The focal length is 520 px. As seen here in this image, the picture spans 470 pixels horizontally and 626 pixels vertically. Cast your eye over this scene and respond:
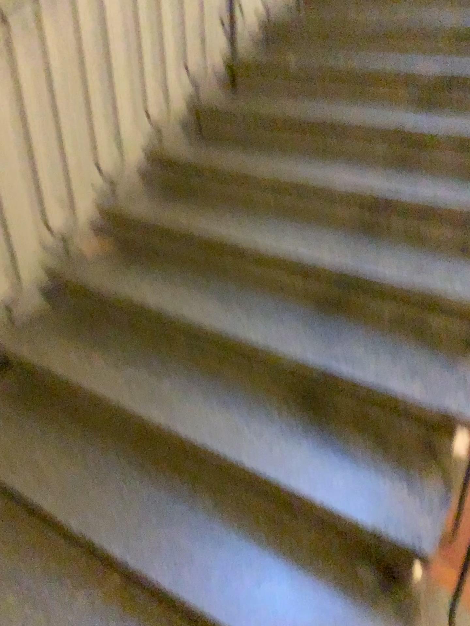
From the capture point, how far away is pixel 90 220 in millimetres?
2467

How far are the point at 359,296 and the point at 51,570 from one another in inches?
48.2

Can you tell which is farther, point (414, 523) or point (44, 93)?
point (44, 93)

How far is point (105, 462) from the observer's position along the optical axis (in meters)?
1.59

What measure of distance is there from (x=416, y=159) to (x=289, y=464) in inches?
47.5

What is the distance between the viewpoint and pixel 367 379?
1.42m

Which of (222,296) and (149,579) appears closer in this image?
(149,579)

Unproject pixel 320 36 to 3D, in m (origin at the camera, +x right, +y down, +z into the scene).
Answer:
(0.44, -1.36, 2.64)

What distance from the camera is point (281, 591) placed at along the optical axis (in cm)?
124

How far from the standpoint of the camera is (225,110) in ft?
8.42

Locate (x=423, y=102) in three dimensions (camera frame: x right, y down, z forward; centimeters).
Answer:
(76, -81, 209)

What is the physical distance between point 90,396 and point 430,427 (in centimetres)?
104

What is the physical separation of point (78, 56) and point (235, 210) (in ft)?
3.05

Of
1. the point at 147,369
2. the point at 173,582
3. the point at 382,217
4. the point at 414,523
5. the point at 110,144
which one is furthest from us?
the point at 110,144

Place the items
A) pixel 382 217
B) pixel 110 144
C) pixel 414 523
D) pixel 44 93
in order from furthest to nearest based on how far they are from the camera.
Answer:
pixel 110 144
pixel 44 93
pixel 382 217
pixel 414 523

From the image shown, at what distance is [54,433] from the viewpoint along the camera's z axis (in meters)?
1.71

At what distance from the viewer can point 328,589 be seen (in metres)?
1.24

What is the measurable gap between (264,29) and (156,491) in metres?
2.46

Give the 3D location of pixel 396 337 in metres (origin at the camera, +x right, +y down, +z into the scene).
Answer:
(0.48, 0.09, 1.56)

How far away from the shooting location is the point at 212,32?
2750mm

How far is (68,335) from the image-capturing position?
1907 mm

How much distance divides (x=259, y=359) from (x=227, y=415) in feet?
0.77

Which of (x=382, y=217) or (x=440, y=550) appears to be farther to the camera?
(x=382, y=217)
